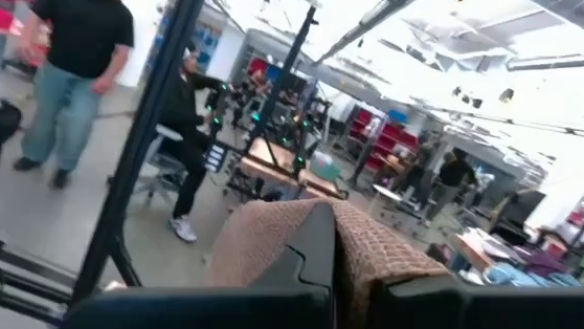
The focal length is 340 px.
Which of the spot at pixel (x=319, y=78) or the spot at pixel (x=39, y=223) is the shorter distance from the camera?
Answer:
The spot at pixel (x=39, y=223)
Determine the distance from the spot at pixel (x=351, y=70) to the spot at pixel (x=319, y=78). A rough figure will do. Don't use digits.
Answer:
Fifty-one centimetres
Straight-line distance, the spot at pixel (x=76, y=116) to the spot at pixel (x=39, y=223)? A rough figure will do. Don't use digits.
Answer:
Eighty centimetres
does the camera sit more than 100 centimetres from the spot at pixel (x=179, y=276)
(yes/no)
Answer:
Yes
the spot at pixel (x=429, y=43) further than 400 centimetres from cam
(yes/no)
Answer:
Yes
What is the depth value of the spot at pixel (x=355, y=107)? A rough figure will do. Don't use digits.
Answer:
Five hundred thirty-three centimetres
Judging from the image, how far is the spot at pixel (x=429, y=43) from the spot at pixel (x=179, y=276)? A rough figure will do. Don't use digits.
Answer:
Four hundred eighty-five centimetres
